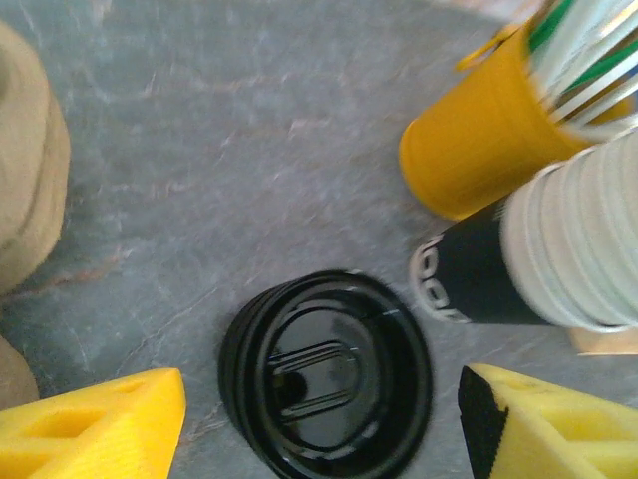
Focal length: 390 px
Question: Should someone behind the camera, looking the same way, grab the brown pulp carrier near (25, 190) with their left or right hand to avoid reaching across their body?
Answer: Left.

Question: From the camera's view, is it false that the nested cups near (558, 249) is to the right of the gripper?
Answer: No.

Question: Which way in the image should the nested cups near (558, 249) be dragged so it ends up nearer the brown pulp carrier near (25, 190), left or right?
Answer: Left.

